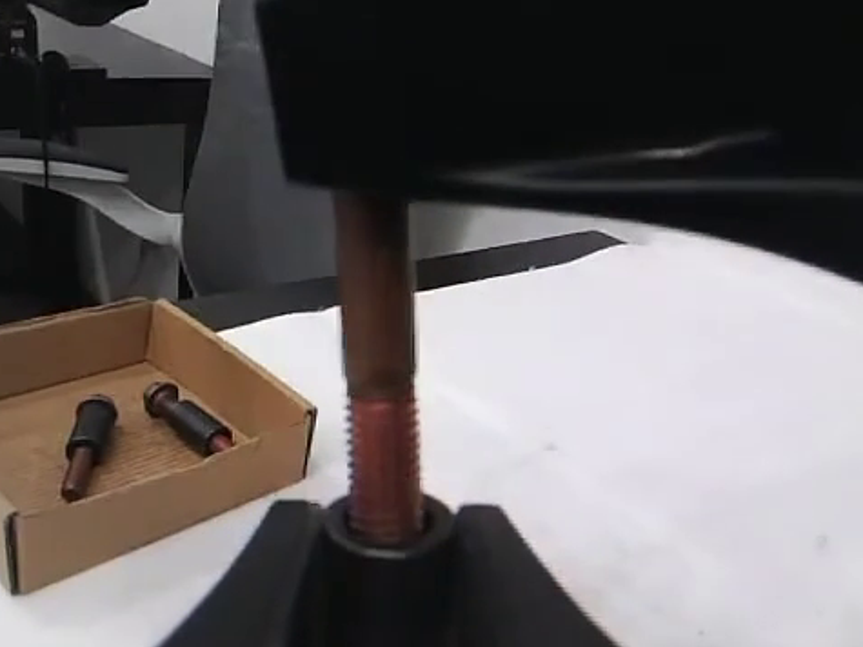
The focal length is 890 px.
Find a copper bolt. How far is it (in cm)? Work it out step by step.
Location: (373, 258)
Edges: (372, 197), (388, 545)
Size in pixels = sqrt((388 - 372)^2 + (545 - 197)^2) = 348 px
Real size: about 4.1 cm
Distance from the camera = focal length * real size / size in pixels = 890 * 4.1 / 348 = 10.5 cm
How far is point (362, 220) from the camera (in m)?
0.095
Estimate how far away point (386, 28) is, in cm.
8.3
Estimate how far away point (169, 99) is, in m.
1.368
